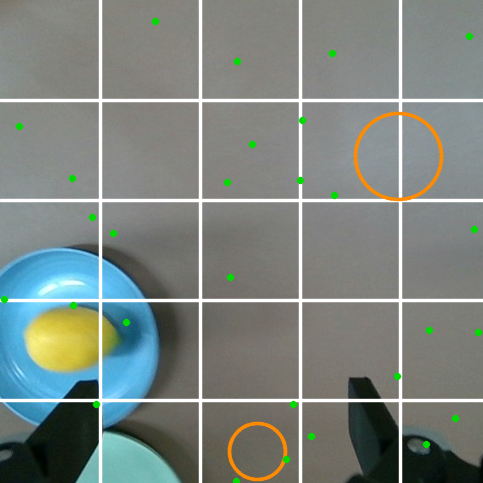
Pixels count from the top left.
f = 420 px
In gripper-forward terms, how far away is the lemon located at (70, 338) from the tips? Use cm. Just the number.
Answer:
23.1
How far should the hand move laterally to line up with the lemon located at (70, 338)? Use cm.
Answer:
left by 16.2
